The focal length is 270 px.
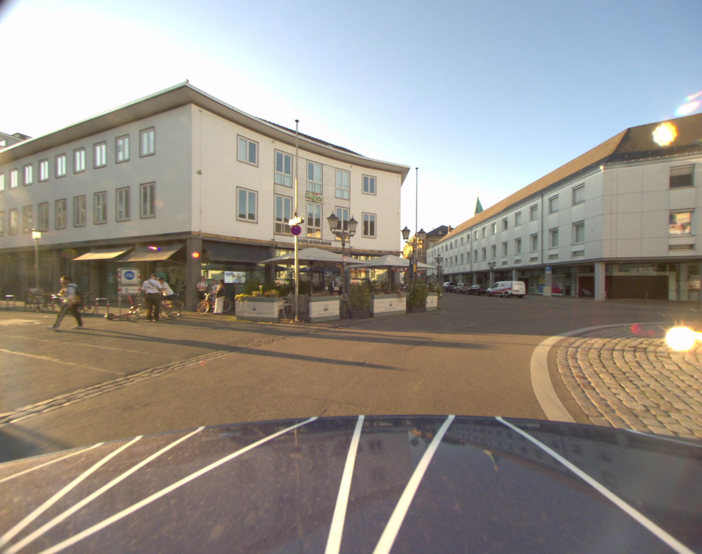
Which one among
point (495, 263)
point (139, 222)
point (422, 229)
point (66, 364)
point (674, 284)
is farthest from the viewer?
point (495, 263)

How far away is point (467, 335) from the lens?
784 cm

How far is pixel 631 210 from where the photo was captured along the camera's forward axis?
21119 millimetres

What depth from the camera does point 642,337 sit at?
274 inches

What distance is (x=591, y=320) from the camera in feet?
34.0

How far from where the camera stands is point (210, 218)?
14909 mm

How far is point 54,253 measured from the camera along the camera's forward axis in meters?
19.6

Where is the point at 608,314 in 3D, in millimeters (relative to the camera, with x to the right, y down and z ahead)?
(12794, 1855, 12596)

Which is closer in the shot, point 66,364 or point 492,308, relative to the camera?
point 66,364

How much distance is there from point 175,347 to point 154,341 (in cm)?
127

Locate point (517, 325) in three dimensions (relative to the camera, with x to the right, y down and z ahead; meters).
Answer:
(6.13, 1.79, 9.44)

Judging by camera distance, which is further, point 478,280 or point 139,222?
point 478,280

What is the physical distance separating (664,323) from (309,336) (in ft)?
43.2

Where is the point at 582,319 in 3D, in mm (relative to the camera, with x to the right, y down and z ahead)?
(9945, 1810, 10947)

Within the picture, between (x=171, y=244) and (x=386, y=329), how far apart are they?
43.3 ft

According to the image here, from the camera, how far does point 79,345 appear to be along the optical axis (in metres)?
7.21

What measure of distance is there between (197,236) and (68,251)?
1281cm

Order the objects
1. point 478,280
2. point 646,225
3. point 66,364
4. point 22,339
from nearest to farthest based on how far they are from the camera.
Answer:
point 66,364 → point 22,339 → point 646,225 → point 478,280

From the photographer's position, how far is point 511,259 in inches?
1395

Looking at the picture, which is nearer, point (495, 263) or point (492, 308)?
point (492, 308)

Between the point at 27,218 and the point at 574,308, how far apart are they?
1535 inches

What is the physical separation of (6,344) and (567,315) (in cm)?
2021

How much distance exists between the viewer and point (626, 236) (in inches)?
835
